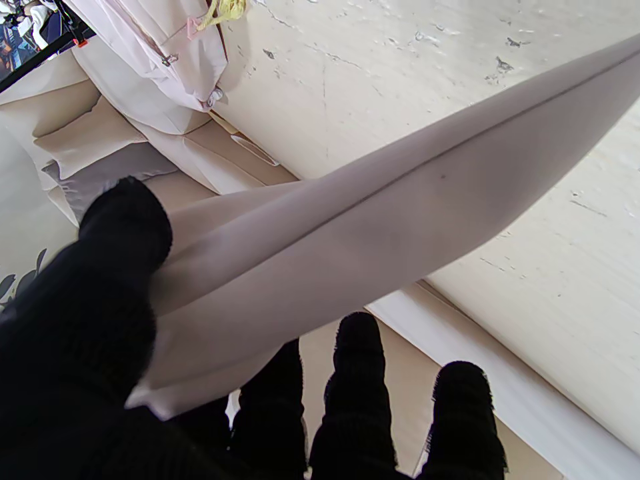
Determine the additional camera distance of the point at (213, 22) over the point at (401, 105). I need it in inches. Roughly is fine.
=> 3
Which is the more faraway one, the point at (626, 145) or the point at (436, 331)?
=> point at (436, 331)
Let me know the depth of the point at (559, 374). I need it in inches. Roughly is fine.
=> 16
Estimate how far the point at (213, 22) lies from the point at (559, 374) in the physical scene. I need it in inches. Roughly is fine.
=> 20
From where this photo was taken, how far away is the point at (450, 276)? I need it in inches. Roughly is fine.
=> 17
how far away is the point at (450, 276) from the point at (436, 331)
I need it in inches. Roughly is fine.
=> 3
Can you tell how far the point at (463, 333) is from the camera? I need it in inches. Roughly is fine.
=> 18
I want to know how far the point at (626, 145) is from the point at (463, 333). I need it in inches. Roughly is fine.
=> 12
